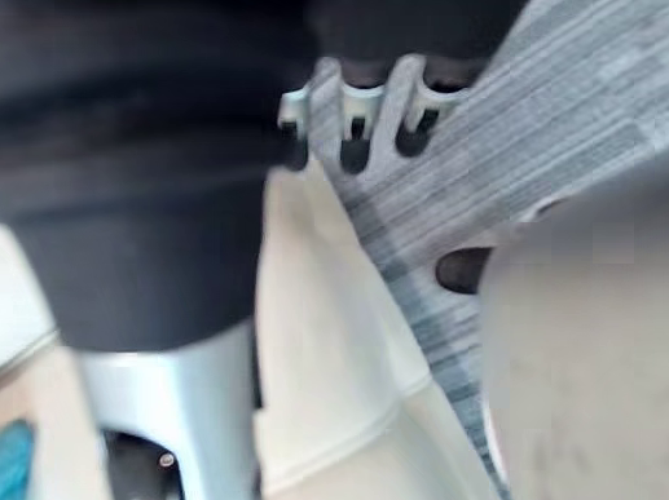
Q: the spot at pixel (223,115) further from lens than the spot at pixel (381,220)
Return JSON.
A: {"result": false}
Q: Estimate depth: the spot at pixel (146,372). (Unit: cm) Return JSON.
A: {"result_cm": 6}
Q: In this picture, how far from the camera is the spot at pixel (122,417) in cm? Return JSON.
A: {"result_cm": 6}
Q: Which sits further from the lens, the spot at pixel (548,252) or the spot at pixel (251,419)? Return JSON.
A: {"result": "spot at pixel (548,252)"}
Q: what is distance of the spot at pixel (249,393) to the camera
(Unit: cm) Return JSON.
A: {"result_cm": 7}
